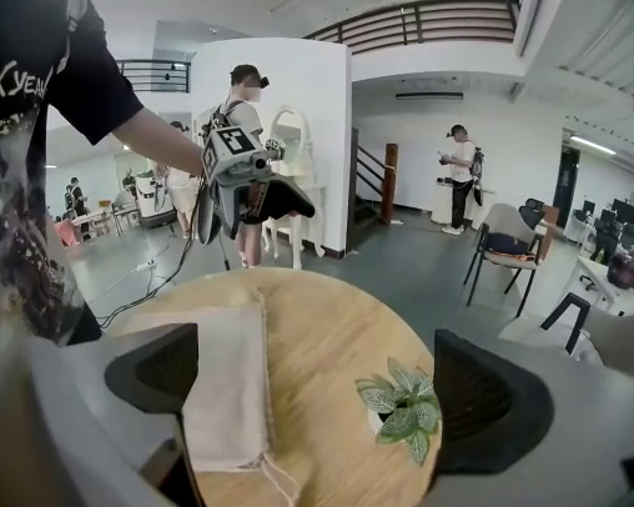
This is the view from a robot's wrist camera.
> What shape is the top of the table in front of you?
The tabletop is round.
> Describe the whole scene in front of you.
A wooden tabletop holding a pale cloth pouch and a leafy plant is right in front of the gripper. Beside it, someone in a dark printed T-shirt holds out a grey device. Behind are a large white-walled room with a dark floor, other people, chairs and a staircase.
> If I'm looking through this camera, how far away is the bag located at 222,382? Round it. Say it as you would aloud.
Twenty-two centimetres
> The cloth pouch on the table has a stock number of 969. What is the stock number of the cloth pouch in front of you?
The cloth pouch's stock number is 969.
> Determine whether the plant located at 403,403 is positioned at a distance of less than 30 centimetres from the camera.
Yep
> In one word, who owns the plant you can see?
Unknown
